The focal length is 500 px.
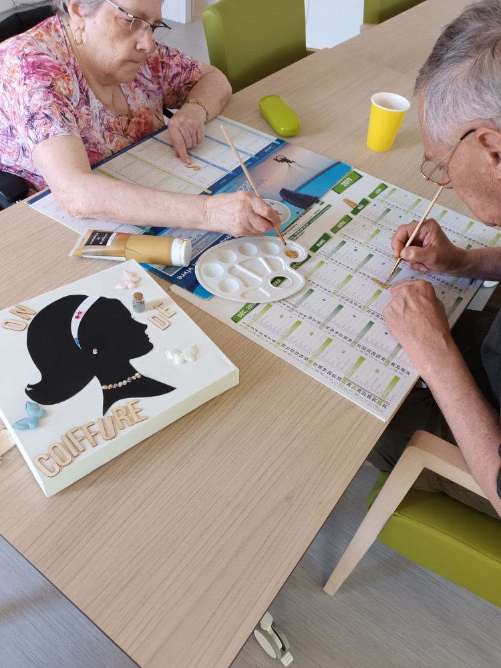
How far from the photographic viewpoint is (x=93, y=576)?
22.9 inches

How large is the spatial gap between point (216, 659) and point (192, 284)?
596 millimetres

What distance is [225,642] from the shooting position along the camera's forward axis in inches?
21.6

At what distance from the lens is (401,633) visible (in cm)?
133

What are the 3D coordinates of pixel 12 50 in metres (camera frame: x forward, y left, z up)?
(1.08, 0.52, 0.62)

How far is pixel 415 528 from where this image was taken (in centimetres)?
97

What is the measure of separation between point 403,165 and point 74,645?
147 cm

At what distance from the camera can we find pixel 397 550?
42.5 inches

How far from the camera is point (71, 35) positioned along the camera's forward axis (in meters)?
1.17

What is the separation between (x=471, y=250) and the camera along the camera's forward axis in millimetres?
1065

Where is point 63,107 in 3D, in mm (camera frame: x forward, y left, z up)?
(1071, 407, 492)

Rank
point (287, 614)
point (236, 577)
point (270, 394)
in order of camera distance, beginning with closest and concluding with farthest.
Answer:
point (236, 577)
point (270, 394)
point (287, 614)

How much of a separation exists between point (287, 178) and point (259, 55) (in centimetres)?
87

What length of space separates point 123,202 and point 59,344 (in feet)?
1.23

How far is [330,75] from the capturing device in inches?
64.0

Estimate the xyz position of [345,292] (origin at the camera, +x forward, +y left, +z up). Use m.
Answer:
(0.96, -0.18, 0.08)

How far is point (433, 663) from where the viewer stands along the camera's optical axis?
1284 millimetres

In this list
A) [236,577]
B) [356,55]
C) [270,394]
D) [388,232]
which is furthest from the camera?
[356,55]

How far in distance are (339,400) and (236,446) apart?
19 centimetres

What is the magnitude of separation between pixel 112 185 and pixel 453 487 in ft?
3.02

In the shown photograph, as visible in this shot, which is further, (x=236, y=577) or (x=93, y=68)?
(x=93, y=68)

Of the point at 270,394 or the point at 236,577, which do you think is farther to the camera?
the point at 270,394

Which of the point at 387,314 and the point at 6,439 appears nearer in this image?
the point at 6,439
